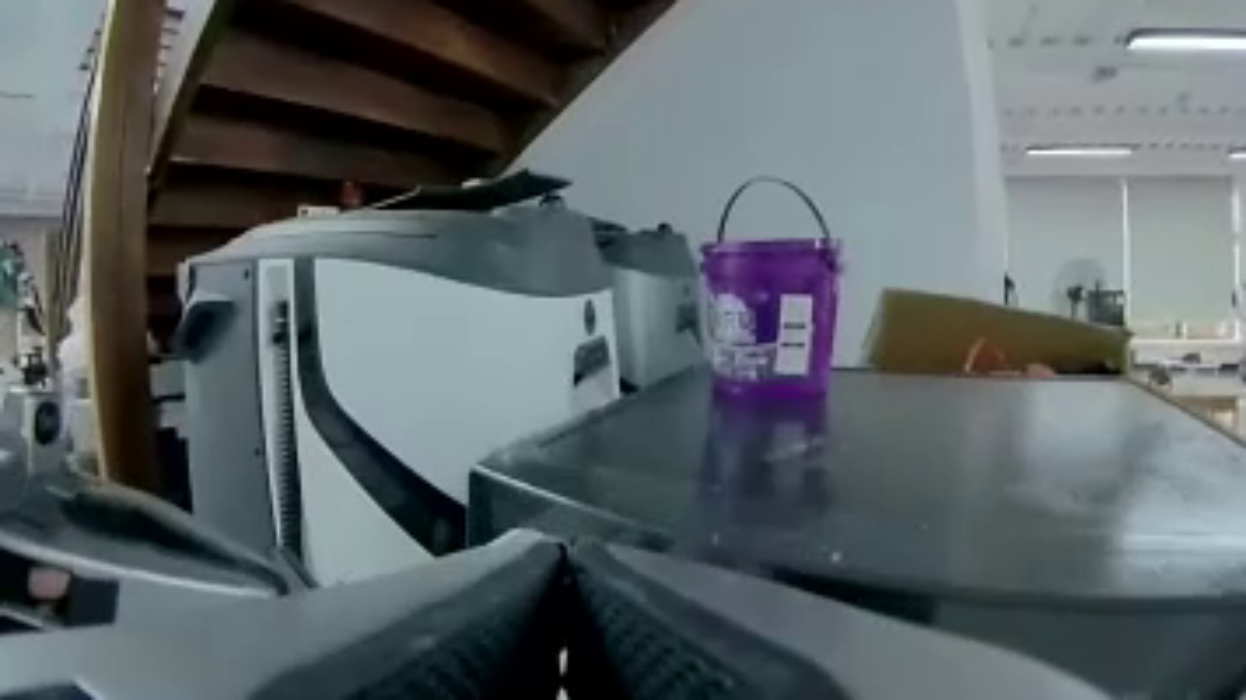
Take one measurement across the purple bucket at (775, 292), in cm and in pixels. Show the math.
Physical size ≈ 14.0 cm
Edge pixels: (708, 288), (838, 288)
Size in pixels = 838 - 708 = 130 px
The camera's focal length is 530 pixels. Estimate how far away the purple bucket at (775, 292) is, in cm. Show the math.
Depth = focal length · physical size / size in pixels = 530 · 14.0 / 130 = 57.1 cm
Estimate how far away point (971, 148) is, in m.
1.344
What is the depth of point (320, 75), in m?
1.338
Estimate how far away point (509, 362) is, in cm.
63.1
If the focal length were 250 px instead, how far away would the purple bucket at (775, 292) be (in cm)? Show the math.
Depth = focal length · physical size / size in pixels = 250 · 14.0 / 130 = 26.9 cm
